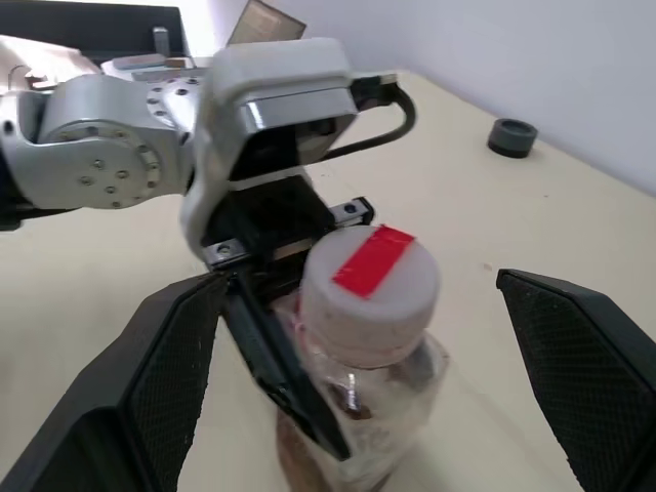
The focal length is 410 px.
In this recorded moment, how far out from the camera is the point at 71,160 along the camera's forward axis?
19.7 cm

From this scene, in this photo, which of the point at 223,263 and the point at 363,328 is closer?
the point at 363,328

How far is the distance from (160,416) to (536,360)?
0.08m

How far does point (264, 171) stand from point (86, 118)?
100mm

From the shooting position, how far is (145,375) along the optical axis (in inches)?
2.40

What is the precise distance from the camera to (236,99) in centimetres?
11.6

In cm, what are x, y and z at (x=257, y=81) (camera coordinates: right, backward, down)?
(-1.9, -11.5, -4.7)

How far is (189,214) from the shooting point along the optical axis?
0.588 feet

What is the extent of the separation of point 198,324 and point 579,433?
0.07 m

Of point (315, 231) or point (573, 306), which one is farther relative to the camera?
point (315, 231)

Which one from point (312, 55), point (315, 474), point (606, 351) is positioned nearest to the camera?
point (606, 351)

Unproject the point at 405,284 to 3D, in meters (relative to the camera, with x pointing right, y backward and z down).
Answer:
(0.023, -0.114, 0.010)

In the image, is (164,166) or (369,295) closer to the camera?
(369,295)

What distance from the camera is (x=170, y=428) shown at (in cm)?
6.9

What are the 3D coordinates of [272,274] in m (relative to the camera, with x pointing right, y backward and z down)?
(-0.020, -0.161, 0.011)

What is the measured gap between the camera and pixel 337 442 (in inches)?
5.06

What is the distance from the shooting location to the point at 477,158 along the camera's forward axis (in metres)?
0.58

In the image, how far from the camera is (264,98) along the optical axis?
0.12 meters

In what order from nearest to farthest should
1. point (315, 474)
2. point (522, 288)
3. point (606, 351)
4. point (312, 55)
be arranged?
point (606, 351), point (522, 288), point (312, 55), point (315, 474)

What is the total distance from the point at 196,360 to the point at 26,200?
0.20 metres

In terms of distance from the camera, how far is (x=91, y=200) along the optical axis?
216 mm

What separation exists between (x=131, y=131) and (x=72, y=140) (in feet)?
0.09

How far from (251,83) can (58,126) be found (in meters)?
0.13
